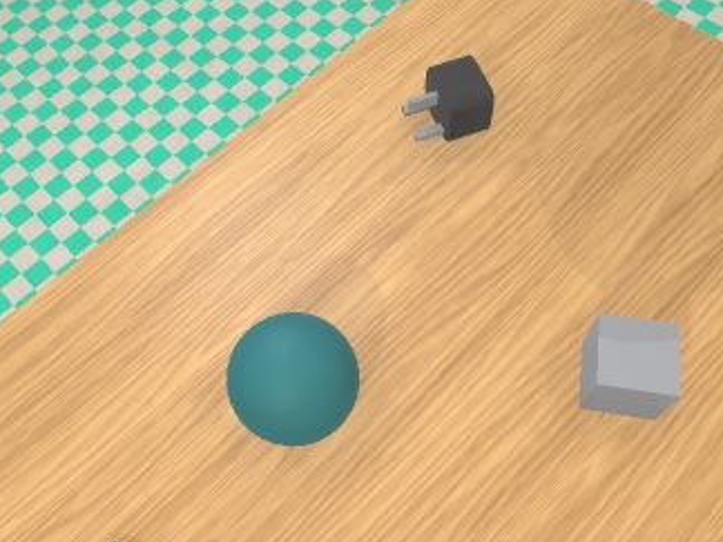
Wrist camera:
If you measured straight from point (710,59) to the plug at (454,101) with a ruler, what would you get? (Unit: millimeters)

185

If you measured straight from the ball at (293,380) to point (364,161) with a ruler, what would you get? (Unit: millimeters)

184

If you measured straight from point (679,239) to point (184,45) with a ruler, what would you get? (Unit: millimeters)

1552

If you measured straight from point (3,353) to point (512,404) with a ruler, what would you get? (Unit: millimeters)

289

